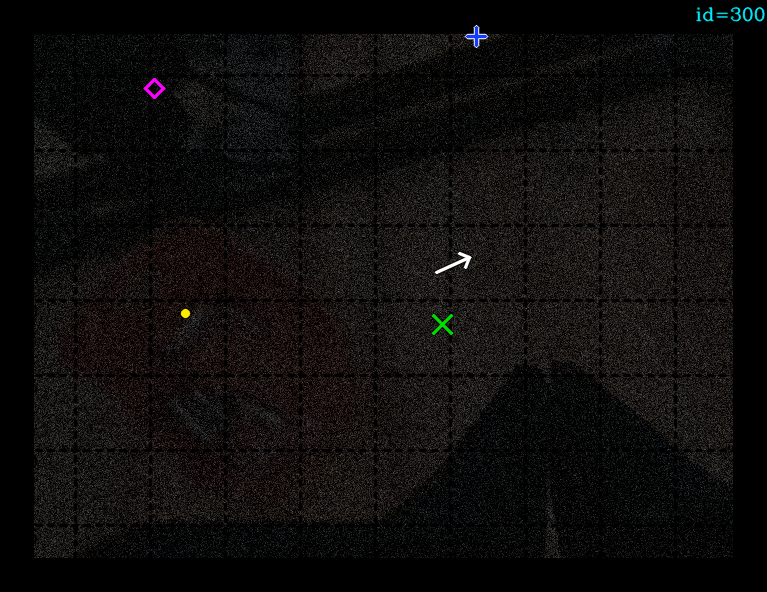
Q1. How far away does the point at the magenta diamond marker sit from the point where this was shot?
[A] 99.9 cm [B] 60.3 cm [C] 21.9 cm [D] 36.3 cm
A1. [D] 36.3 cm

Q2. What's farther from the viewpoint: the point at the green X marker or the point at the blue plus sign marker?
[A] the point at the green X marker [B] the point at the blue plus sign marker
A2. [B] the point at the blue plus sign marker

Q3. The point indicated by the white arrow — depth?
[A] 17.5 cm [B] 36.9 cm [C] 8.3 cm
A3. [B] 36.9 cm

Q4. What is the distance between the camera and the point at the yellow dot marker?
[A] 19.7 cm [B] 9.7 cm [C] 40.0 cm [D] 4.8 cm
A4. [C] 40.0 cm

